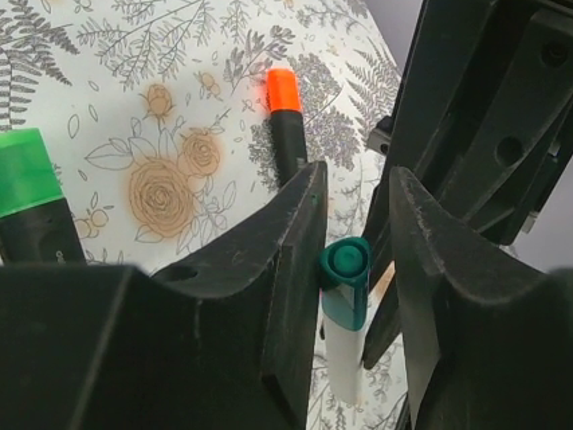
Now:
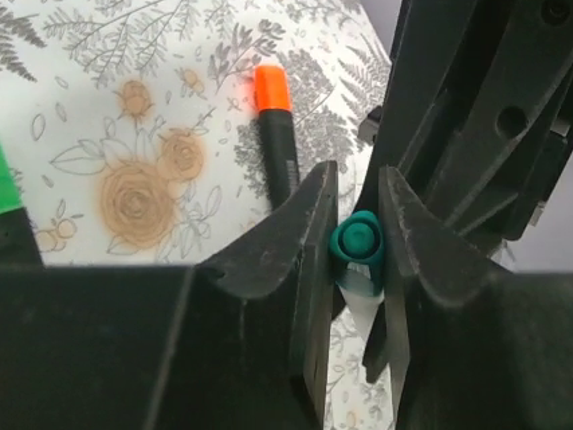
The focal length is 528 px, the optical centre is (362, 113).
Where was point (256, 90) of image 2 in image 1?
[269, 92]
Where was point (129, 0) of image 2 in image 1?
[152, 9]
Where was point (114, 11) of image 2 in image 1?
[139, 19]
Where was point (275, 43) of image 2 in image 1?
[286, 47]
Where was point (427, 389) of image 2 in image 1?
on the gripper
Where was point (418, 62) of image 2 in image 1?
moved
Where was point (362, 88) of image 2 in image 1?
[369, 89]
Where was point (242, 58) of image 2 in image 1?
[255, 62]
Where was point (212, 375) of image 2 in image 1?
on the gripper
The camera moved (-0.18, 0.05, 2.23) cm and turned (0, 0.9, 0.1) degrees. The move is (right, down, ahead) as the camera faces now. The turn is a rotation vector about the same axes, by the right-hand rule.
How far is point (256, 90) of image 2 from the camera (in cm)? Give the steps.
Match in image 1: (269, 92)
Lens distortion: small
Corrected for the turn = (269, 92) rotated by (0, -0.9, -0.1) degrees = (260, 92)
Parallax in x = 260 - 256 = 4 px, too small to triangulate
Depth: about 35.8 cm
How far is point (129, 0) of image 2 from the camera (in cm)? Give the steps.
Match in image 1: (152, 9)
Lens distortion: small
Corrected for the turn = (152, 9) rotated by (0, -0.9, -0.1) degrees = (142, 9)
Parallax in x = 142 - 129 = 13 px
Pixels from centre = 142 - 362 = -220 px
Depth = (focal length * move right - pixels from centre * move ahead) / parallax = (528 * (-0.18) - (-220) * 2.23) / 13 = (-95.04 - (-490.6)) / 13 = 395.56 / 13 = 30.4 cm
